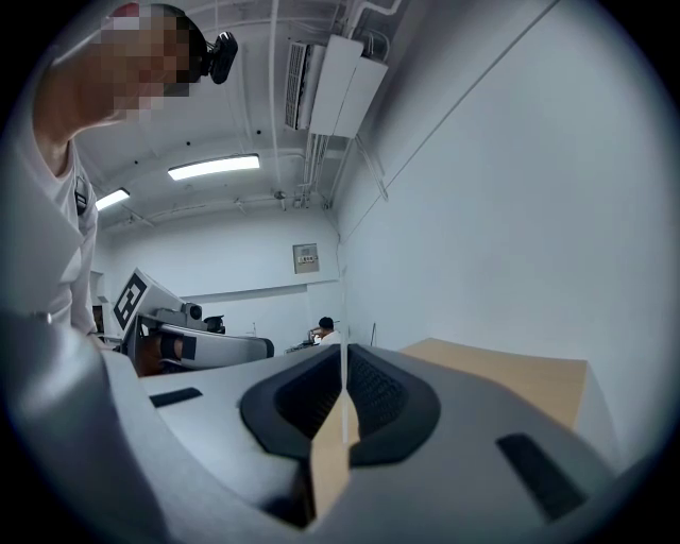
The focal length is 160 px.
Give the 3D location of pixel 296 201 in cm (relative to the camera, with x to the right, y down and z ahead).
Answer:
(-89.0, -126.6, 281.2)

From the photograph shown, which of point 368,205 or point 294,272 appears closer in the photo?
point 368,205

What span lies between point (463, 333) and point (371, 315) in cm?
133.3

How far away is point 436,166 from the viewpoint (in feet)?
2.732

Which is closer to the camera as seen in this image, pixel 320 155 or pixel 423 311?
pixel 423 311

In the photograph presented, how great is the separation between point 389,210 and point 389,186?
227mm

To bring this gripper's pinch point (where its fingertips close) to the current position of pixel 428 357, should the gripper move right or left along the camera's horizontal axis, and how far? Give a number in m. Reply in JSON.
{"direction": "right", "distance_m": 0.483}

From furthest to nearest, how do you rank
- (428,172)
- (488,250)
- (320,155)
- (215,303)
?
1. (215,303)
2. (320,155)
3. (428,172)
4. (488,250)

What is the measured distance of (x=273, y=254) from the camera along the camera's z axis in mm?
2740

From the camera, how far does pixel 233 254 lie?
2.542 metres

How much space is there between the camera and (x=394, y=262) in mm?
1447

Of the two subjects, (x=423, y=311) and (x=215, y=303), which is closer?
(x=423, y=311)

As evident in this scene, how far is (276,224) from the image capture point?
2835 millimetres

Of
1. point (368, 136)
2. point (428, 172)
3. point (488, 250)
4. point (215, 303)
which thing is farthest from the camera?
point (215, 303)

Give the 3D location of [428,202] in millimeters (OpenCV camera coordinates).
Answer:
(566, -446, 960)

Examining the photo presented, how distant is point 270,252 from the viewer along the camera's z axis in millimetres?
2731

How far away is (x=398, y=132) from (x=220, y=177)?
8.706ft

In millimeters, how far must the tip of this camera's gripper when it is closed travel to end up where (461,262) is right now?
966

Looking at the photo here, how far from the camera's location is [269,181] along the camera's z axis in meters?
2.383

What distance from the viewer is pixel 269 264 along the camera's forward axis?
106.13 inches

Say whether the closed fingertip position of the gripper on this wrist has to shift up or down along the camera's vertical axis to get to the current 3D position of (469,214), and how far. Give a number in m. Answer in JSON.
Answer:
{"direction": "up", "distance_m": 0.344}

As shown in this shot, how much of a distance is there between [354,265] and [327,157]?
65.50 inches

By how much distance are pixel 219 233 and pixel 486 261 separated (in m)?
3.621

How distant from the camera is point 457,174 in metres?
0.712

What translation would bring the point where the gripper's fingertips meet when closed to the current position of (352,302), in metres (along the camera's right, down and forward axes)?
(0.144, 0.532, 2.642)

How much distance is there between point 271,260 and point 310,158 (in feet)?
5.876

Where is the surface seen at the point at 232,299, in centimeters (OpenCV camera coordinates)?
(-199.7, 54.2, 248.9)
